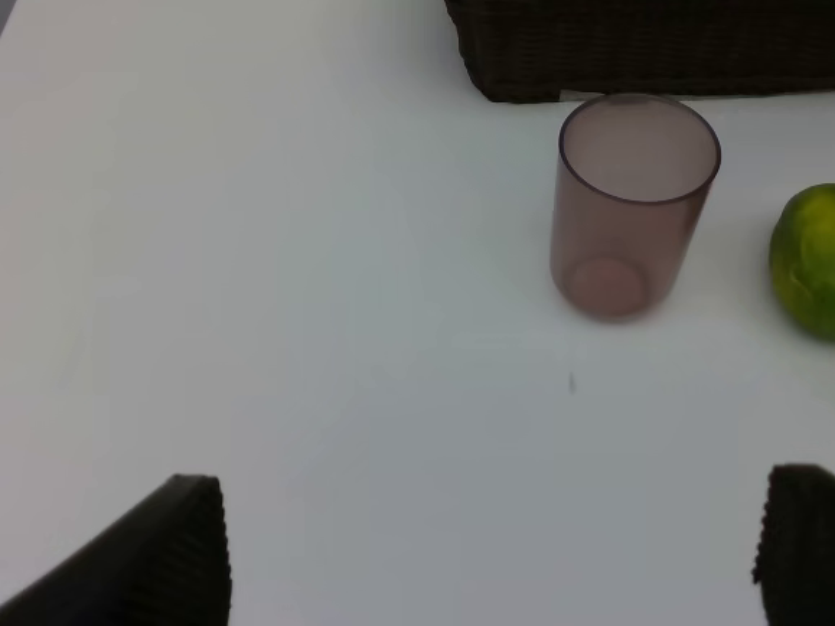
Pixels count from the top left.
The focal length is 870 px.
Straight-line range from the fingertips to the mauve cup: 293 millimetres.
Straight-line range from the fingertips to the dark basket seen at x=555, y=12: 384 millimetres.
